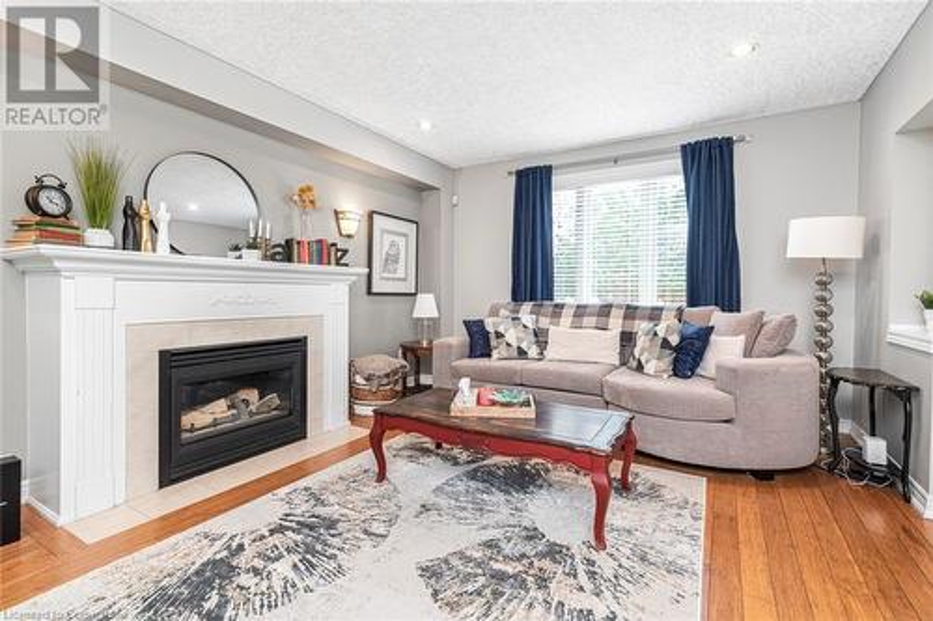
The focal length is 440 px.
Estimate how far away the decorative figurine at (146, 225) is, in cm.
241.0
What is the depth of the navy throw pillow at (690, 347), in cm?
302.5
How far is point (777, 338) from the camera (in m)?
2.865
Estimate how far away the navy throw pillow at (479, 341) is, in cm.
387.3
